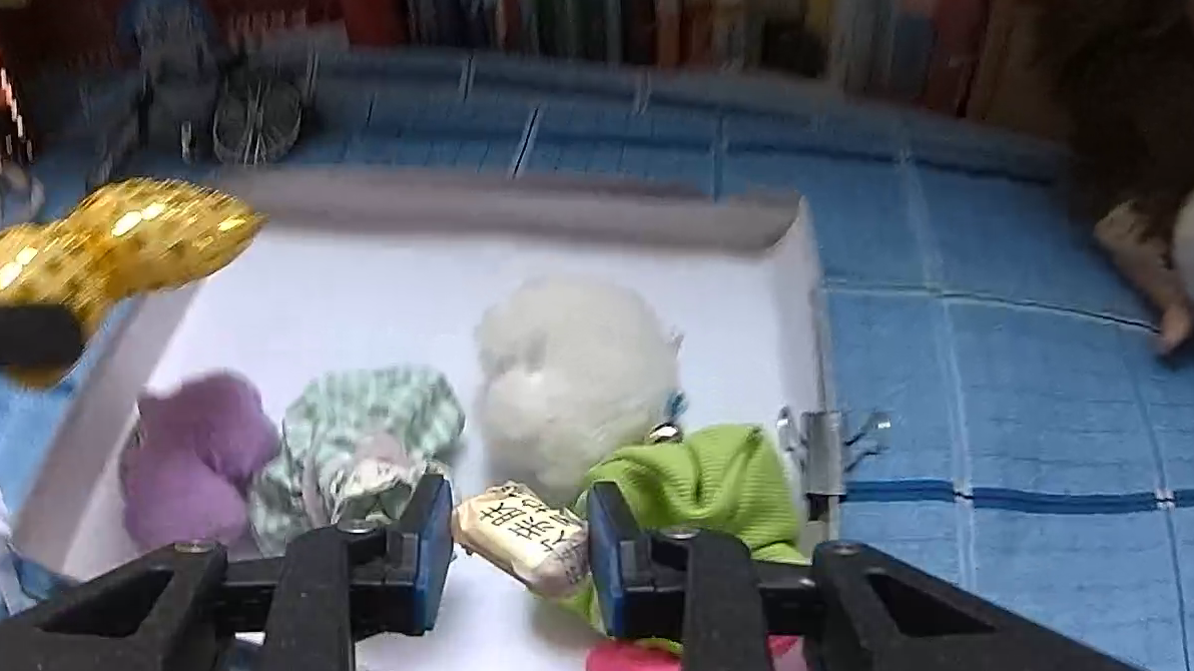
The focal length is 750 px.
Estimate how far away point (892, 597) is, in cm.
7.7
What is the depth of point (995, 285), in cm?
31.7
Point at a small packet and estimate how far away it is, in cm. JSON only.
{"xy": [527, 545], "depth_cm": 13.0}
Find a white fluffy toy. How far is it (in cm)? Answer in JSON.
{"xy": [577, 370], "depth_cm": 26.4}
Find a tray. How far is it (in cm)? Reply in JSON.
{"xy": [794, 319], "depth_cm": 30.1}
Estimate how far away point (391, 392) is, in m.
0.267
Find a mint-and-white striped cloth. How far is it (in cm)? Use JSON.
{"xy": [367, 445], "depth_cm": 23.7}
